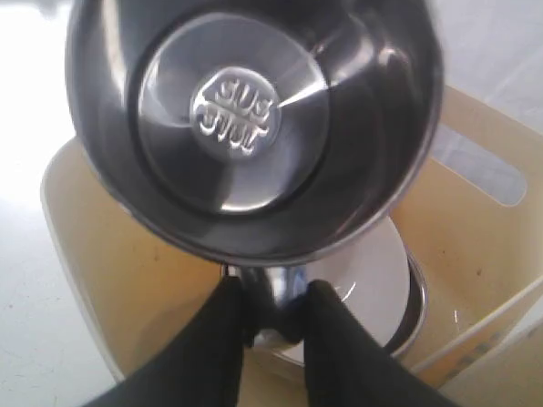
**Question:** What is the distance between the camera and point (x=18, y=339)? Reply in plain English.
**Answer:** The z-distance from the camera to point (x=18, y=339) is 0.293 meters.

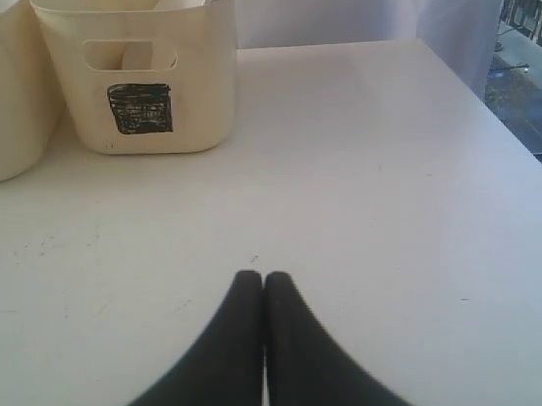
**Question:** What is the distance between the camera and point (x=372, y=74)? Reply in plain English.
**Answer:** The z-distance from the camera to point (x=372, y=74) is 0.637 meters.

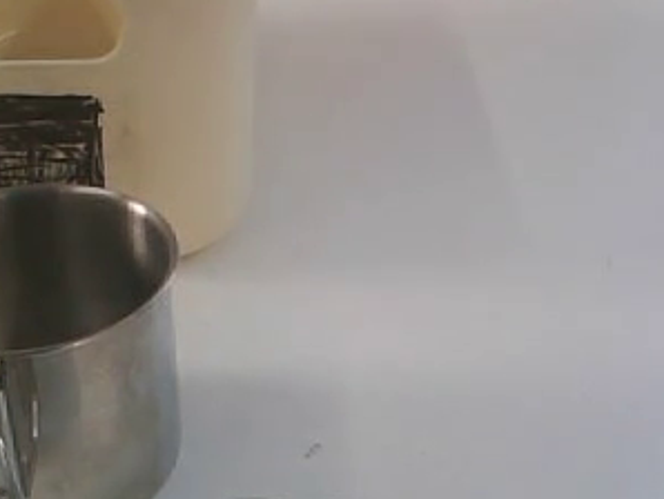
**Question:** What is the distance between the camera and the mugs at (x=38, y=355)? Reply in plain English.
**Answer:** The z-distance from the camera to the mugs at (x=38, y=355) is 0.300 meters.

